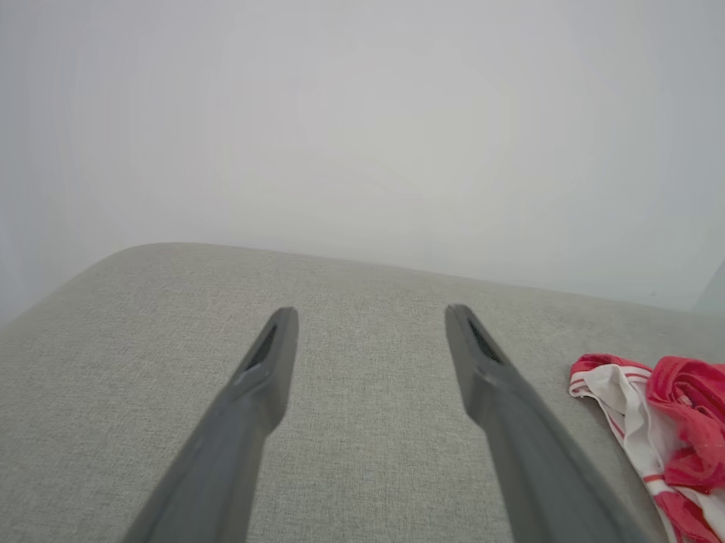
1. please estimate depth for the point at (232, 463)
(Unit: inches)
I'd estimate 2.5 inches.
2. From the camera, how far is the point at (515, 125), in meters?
Maybe 0.580 meters.
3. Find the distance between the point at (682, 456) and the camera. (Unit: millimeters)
235 millimeters, roughly.
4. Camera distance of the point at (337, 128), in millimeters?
Maybe 581 millimeters.
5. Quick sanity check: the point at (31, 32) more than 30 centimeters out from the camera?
Yep.
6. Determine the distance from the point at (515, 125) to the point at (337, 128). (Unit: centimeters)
It's about 28.5 centimeters.
